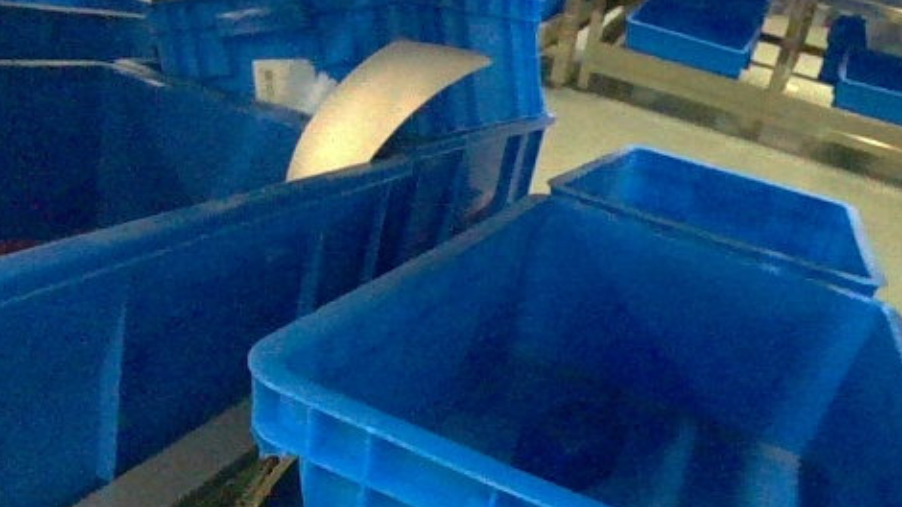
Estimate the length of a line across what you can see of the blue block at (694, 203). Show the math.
Real size ≈ 32.0 cm
Opposite edges: (575, 169), (872, 254)
Size in the image = √((872 - 575)² + (254 - 169)²) = 309 px
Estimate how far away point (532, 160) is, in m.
1.09
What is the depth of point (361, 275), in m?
0.69
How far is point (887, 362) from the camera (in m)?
0.55
